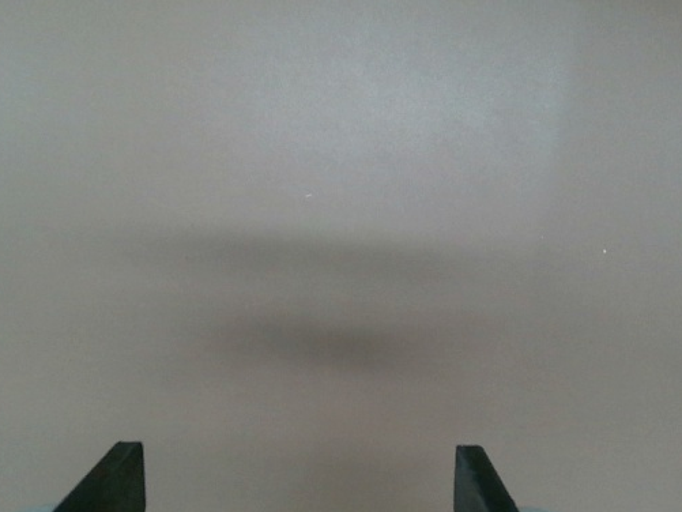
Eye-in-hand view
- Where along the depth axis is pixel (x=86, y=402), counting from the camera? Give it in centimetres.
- Approximately 52 cm.
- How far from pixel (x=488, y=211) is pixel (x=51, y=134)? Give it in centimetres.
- Approximately 40 cm.
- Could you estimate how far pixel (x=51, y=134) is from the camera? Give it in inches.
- Approximately 19 in.
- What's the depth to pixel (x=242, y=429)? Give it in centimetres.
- Approximately 52 cm.
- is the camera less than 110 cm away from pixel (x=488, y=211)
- Yes.
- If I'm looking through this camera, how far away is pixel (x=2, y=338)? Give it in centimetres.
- Approximately 51 cm.
